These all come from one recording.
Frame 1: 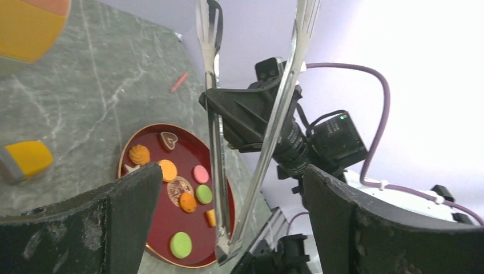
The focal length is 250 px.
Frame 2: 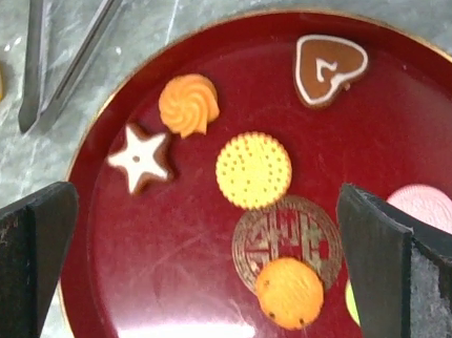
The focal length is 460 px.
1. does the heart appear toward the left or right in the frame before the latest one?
left
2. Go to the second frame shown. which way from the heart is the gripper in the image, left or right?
left
